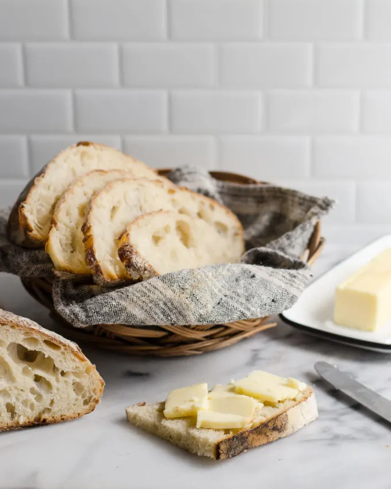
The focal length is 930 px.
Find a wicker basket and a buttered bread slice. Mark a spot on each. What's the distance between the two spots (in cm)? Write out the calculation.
Wicker basket: at (168, 332), depth ≈ 68.4 cm
Buttered bread slice: at (229, 415), depth ≈ 60.8 cm
Gap across the image ≈ 6.3 cm
Depth gap = 68.4 − 60.8 = 7.6 cm
Total distance = √(gap across the image² + depth gap²) = √(6.3² + 7.6²) = 9.9 cm
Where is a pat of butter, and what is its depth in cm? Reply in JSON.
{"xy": [265, 387], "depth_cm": 64.1}
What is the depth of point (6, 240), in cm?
78.2
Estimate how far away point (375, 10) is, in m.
0.974
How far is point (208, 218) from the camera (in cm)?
84.2
